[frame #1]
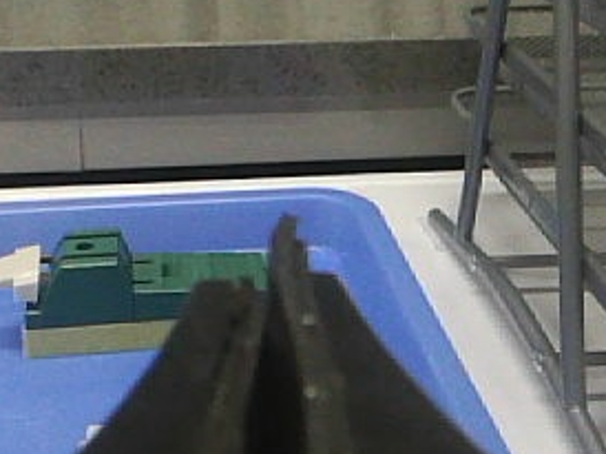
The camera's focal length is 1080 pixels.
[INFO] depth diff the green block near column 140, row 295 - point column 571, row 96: 8.1 cm
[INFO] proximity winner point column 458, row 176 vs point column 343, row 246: Point column 343, row 246
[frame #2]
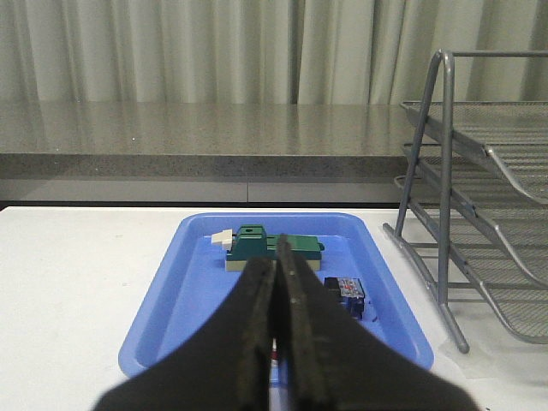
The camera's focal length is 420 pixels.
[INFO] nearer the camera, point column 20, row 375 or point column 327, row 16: Point column 20, row 375
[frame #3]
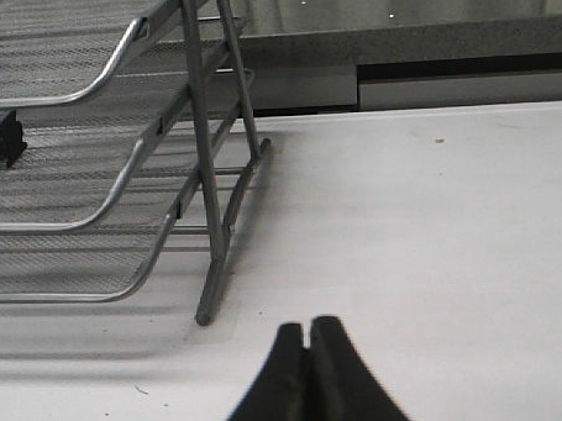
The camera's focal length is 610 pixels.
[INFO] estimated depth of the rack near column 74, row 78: 34.7 cm
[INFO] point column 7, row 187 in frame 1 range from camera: 72.1 cm
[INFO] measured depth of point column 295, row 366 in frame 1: 9.9 cm
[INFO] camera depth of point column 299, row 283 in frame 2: 9.8 cm
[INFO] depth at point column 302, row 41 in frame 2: 117.6 cm
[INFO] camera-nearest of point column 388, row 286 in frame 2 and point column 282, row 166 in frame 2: Point column 388, row 286 in frame 2
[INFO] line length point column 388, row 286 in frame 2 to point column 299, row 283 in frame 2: 37.7 cm
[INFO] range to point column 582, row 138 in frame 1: 44.9 cm
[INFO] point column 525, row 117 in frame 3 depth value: 63.1 cm
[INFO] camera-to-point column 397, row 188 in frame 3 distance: 53.2 cm
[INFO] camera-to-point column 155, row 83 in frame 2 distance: 124.1 cm
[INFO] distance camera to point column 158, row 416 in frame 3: 34.0 cm
